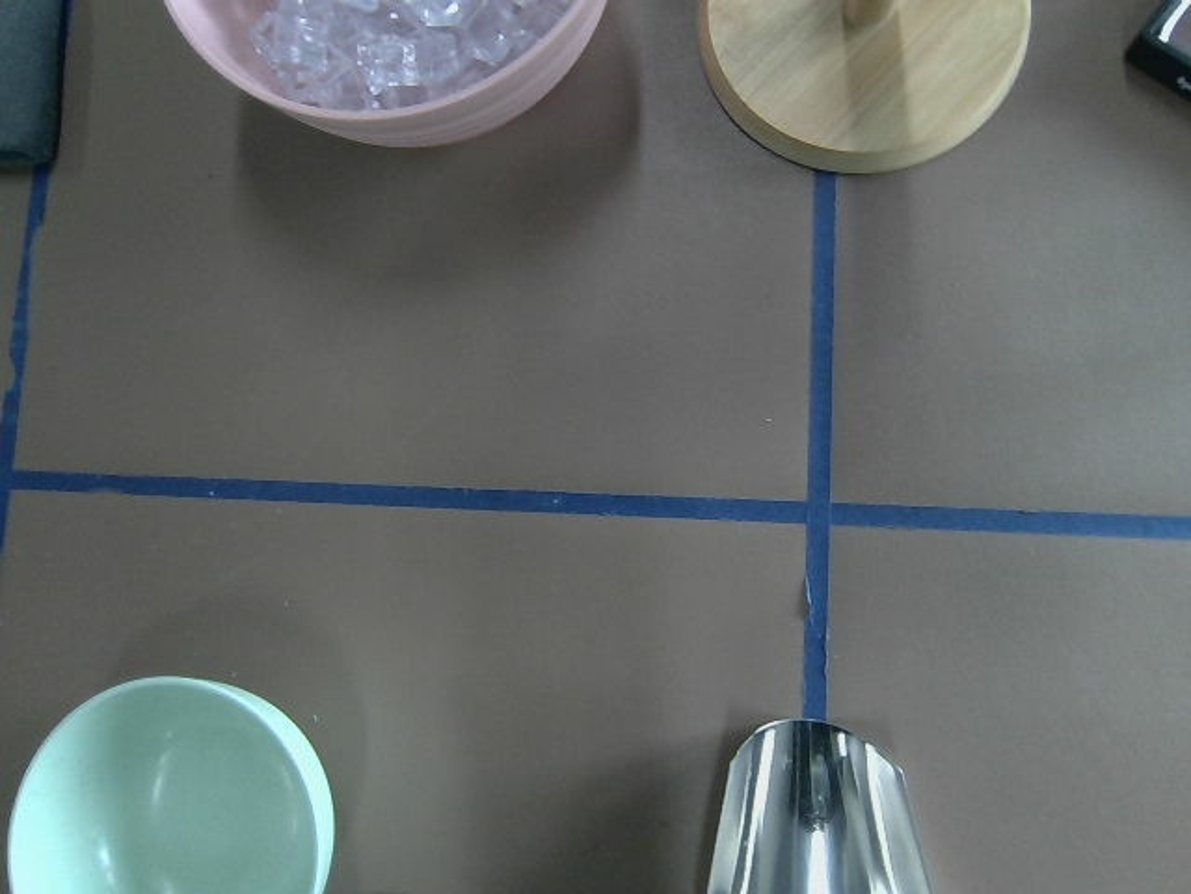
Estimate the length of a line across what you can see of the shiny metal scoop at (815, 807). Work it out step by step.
Physical size ≈ 7.8 cm
Edges: (722, 807), (909, 807)
Size in the image = 909 − 722 = 187 px
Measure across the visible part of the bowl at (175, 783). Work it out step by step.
Physical size ≈ 12.5 cm
Edges: (21, 785), (326, 785)
Size in the image = 326 − 21 = 305 px
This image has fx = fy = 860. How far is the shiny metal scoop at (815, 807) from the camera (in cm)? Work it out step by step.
Depth = focal length × physical size / size in the image = 860 × 7.8 / 187 = 35.9 cm
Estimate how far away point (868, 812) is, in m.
0.354
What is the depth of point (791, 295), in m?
0.398
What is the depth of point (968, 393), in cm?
38.4
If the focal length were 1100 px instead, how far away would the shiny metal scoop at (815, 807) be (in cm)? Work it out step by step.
Depth = focal length × physical size / size in the image = 1100 × 7.8 / 187 = 45.9 cm
